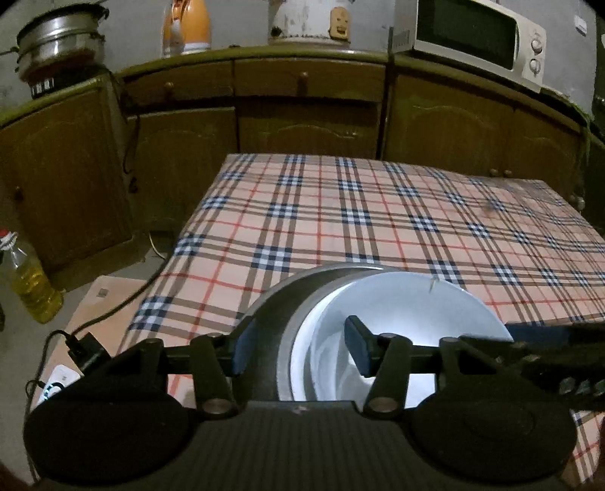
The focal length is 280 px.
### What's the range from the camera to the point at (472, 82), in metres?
0.525

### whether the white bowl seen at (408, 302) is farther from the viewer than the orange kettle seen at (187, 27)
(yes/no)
no

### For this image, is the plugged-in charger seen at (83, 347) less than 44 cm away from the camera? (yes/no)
yes

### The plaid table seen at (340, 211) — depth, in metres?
0.391

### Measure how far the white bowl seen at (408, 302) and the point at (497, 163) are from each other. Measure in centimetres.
75.9

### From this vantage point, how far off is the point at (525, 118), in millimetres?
549

